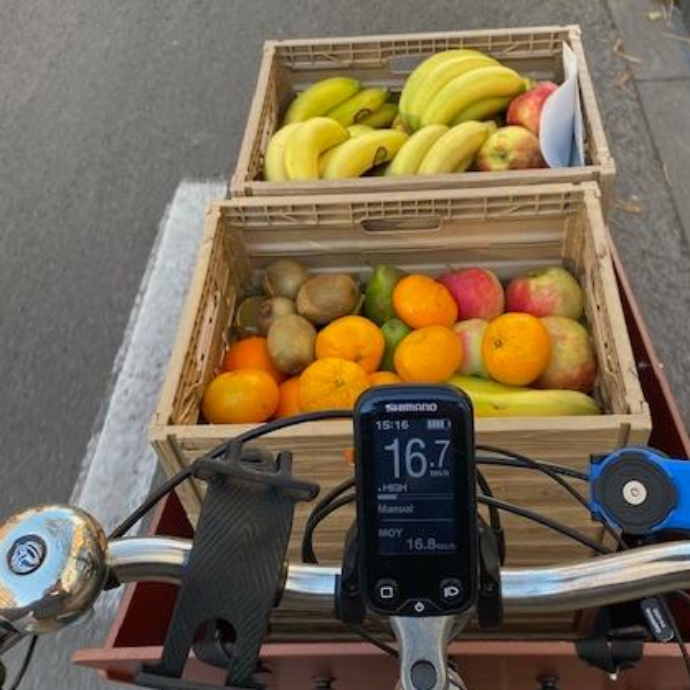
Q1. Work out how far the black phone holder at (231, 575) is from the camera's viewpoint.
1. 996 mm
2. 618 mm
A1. 2

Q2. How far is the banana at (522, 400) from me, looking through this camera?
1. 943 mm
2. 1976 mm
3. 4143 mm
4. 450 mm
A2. 1

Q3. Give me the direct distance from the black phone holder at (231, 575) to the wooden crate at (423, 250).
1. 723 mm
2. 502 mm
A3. 2

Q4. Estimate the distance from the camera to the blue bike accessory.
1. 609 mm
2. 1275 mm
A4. 1

